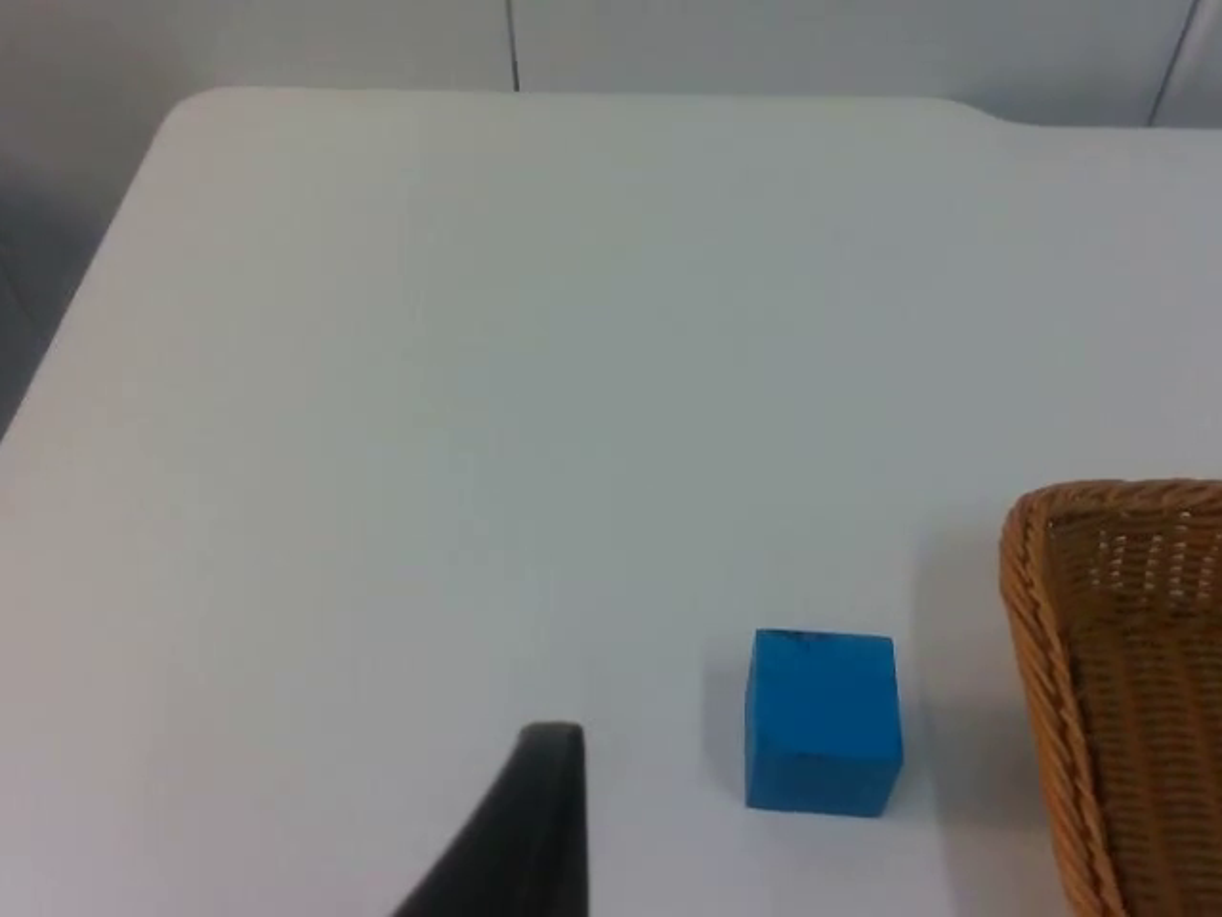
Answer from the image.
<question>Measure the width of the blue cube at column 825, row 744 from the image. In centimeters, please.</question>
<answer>5.2 cm</answer>
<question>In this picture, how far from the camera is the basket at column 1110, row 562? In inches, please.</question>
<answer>18.2 in</answer>
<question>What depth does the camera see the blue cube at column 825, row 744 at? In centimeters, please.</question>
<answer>39.7 cm</answer>
